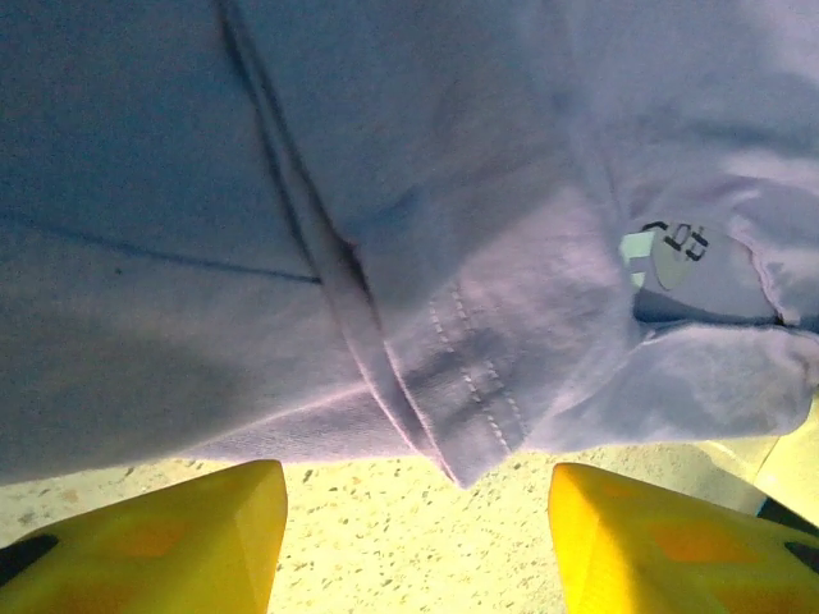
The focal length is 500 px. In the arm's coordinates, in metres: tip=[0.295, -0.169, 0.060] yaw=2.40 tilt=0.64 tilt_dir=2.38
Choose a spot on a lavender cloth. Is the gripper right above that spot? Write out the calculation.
Lavender cloth: at (309, 229)
Spot straight below the gripper: (327, 394)
Gap right in the image: about 0.001 m
Gap up in the image: about 0.040 m
Image right, in the arm's axes = (cos(yaw), sin(yaw)) = (cos(2.40), sin(2.40)) = (-0.737, 0.675)
Image up, in the arm's axes = (-sin(yaw), cos(yaw)) = (-0.675, -0.737)
Move = gap right * image right + gap up * image up = 0.001 * (-0.737, 0.675) + 0.040 * (-0.675, -0.737) = (-0.028, -0.029) m
Target = tip + move = (0.295, -0.169) + (-0.028, -0.029) = (0.267, -0.198) m
Length of the move = sqrt((-0.028)^2 + (-0.029)^2) = 0.040 m
Lined up (within 0.02 m)? 0.040 >= 0.02, so no
